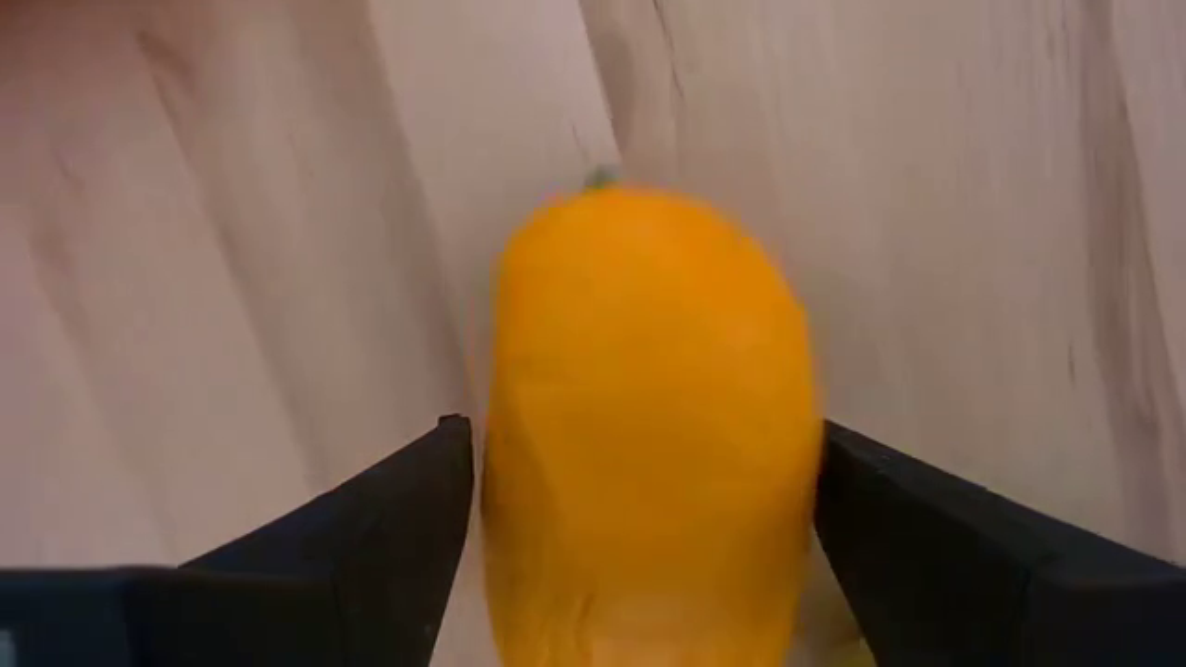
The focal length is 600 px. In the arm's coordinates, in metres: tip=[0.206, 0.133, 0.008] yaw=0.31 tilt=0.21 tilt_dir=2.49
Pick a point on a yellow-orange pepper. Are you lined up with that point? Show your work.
Yellow-orange pepper: pixel (649, 427)
Spot straight below the gripper: (645, 439)
Gap right in the picture: about 0.001 m
Gap up in the picture: about 0.009 m
Picture right, in the arm's axes = (cos(yaw), sin(yaw)) = (cos(0.31), sin(0.31)) = (0.952, 0.305)
Picture up, in the arm's axes = (-sin(yaw), cos(yaw)) = (-0.305, 0.952)
Move = gap right * picture right + gap up * picture up = 0.001 * (0.952, 0.305) + 0.009 * (-0.305, 0.952) = (-0.002, 0.009) m
Goal = tip + move = (0.206, 0.133) + (-0.002, 0.009) = (0.204, 0.142) m
Length of the move = sqrt((-0.002)^2 + 0.009^2) = 0.009 m
Lined up (within 0.02 m)? 0.009 < 0.02, so yes
